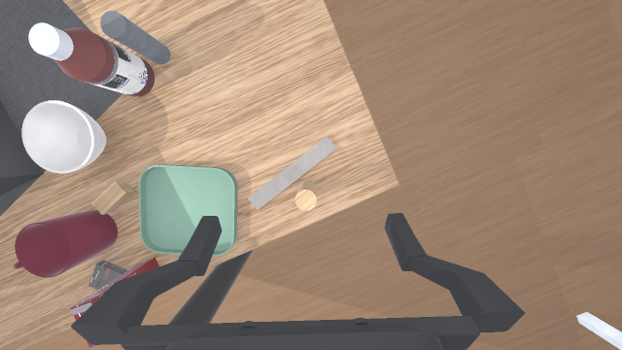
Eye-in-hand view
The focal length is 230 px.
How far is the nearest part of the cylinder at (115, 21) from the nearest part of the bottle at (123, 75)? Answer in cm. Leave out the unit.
0.8
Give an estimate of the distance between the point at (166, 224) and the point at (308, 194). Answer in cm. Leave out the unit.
24.7
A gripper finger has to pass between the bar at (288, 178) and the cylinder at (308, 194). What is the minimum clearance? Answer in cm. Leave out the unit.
0.8
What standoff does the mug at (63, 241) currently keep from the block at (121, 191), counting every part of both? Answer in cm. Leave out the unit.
0.7
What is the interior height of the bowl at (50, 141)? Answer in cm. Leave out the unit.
4.4
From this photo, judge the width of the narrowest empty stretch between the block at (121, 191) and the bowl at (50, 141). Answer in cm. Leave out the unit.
3.6
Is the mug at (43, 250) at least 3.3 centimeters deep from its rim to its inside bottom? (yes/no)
Yes.
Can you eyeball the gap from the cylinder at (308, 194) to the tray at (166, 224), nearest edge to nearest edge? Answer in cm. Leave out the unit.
9.5
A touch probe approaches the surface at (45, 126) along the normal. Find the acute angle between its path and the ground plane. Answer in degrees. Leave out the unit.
26
